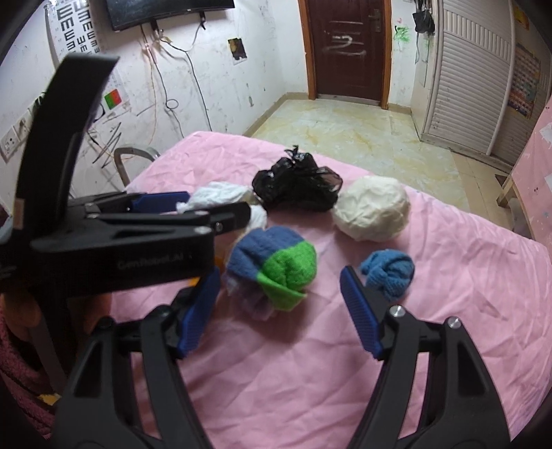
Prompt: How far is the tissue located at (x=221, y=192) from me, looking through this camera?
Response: Depth: 0.147 meters.

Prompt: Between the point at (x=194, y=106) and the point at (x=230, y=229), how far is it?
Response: Roughly 1.241 meters.

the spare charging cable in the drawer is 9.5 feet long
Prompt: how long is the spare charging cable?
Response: 9.5 feet

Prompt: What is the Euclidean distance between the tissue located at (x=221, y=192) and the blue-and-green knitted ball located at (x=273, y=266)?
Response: It's about 0.071 meters.

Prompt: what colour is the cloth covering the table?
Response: pink

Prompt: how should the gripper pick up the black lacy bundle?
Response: pinch it gently around the middle so the thin mesh doesn't snag or tear.

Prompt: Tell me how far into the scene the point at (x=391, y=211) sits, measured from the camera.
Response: Its depth is about 0.126 meters.

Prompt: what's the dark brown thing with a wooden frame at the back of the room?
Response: a door

